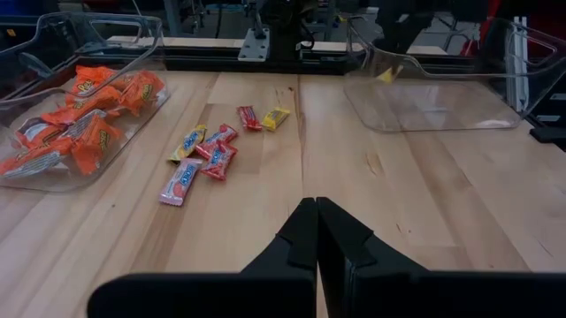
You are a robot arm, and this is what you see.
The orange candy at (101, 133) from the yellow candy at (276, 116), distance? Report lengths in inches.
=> Just about 8 in.
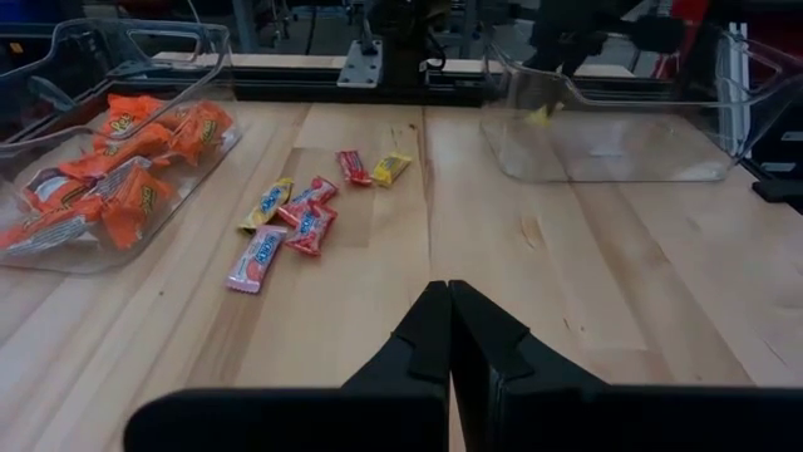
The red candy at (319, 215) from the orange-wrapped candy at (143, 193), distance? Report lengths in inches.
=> Just about 5 in.
